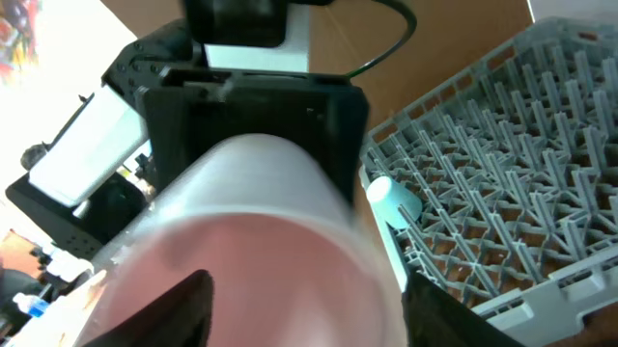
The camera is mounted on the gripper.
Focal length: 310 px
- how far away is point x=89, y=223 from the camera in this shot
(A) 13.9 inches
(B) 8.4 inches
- (A)
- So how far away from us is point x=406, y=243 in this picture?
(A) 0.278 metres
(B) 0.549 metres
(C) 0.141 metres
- (B)
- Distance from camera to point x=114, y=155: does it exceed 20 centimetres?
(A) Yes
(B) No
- (A)
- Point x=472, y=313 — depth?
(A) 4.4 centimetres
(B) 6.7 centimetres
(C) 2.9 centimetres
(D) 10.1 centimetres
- (B)
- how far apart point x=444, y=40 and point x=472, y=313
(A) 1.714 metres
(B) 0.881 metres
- (B)
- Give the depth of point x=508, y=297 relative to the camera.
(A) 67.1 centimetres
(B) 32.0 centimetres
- (B)
